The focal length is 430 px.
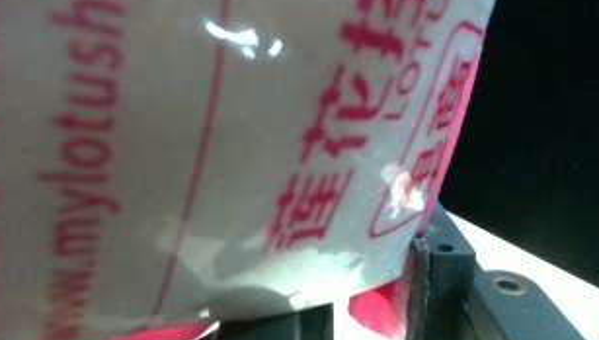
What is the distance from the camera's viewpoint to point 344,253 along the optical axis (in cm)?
6.5

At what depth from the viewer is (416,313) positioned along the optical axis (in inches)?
3.06

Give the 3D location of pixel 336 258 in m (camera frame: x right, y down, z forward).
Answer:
(0.006, 0.014, 0.065)

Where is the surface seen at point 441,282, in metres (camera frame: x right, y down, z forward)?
(0.026, 0.020, 0.074)

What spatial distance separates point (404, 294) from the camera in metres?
0.080

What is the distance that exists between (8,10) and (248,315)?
0.046 metres

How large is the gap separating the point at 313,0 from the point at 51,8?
22mm

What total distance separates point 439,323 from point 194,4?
68mm

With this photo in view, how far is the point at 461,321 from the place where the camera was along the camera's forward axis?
7.5 centimetres

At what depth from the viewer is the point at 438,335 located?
77mm

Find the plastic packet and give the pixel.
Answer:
(205,131)

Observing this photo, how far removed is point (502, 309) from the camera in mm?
63

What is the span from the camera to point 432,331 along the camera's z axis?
0.253ft

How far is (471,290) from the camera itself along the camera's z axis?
7.1 cm
